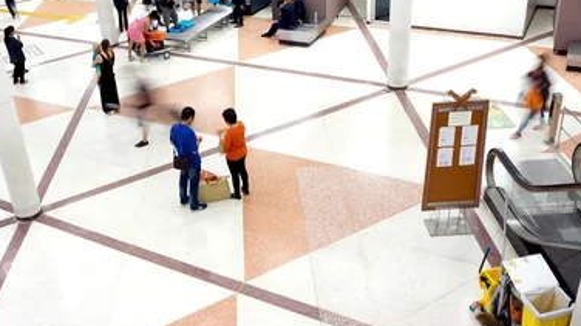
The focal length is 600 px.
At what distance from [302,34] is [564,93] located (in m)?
5.37

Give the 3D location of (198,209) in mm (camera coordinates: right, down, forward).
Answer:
(-1221, 612, 7896)

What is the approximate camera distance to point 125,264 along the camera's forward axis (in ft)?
22.7

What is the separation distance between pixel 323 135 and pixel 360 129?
0.62m

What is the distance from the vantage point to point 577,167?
7.68 m

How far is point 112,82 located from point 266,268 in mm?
5054

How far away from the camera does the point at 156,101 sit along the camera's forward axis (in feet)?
36.3

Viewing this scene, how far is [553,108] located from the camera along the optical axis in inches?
366

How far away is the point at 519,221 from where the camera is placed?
6.98m

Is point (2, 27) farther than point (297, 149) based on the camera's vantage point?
Yes

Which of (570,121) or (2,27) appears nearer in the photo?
(570,121)

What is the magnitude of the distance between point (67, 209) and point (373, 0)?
951 cm

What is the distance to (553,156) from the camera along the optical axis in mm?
8611

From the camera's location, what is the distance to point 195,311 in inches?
248

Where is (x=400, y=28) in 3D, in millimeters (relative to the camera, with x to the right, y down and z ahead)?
(1911, -2351, 10593)

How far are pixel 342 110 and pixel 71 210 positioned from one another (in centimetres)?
485

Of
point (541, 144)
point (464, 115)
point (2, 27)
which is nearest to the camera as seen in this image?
point (464, 115)

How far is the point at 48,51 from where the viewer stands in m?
13.8

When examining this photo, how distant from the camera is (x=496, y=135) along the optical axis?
31.4 feet

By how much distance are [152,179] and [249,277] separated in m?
2.58

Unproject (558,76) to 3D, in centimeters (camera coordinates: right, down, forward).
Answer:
(495, -163, 1167)

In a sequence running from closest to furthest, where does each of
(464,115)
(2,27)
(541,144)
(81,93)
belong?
(464,115), (541,144), (81,93), (2,27)

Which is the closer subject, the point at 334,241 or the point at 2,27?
the point at 334,241
